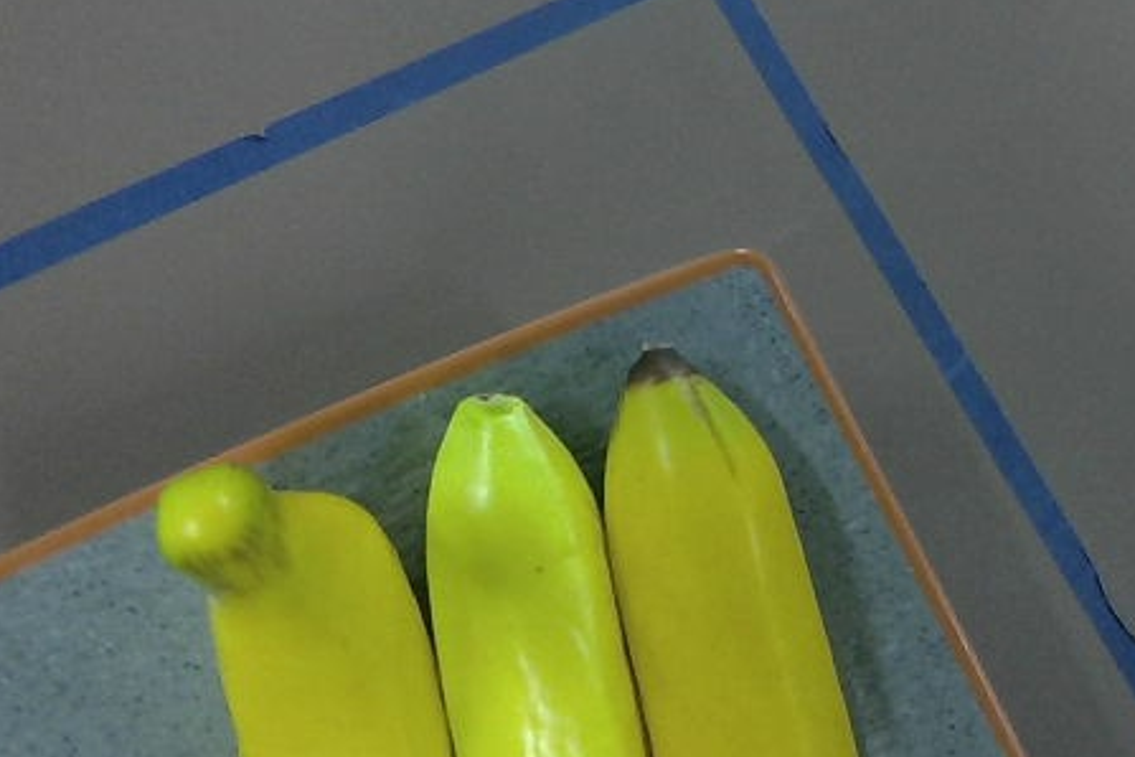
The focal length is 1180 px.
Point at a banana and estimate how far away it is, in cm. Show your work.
Pixel: (328, 674)
Edges: (238, 737), (438, 688)
Apparent span = sqrt((438 - 238)**2 + (737 - 688)**2) = 206 px
Actual span ~ 3.3 cm
Depth = focal length * actual span / apparent span = 1180 * 3.3 / 206 = 18.9 cm
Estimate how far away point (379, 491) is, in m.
0.23
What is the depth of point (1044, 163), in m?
0.35
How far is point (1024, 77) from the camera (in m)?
0.36
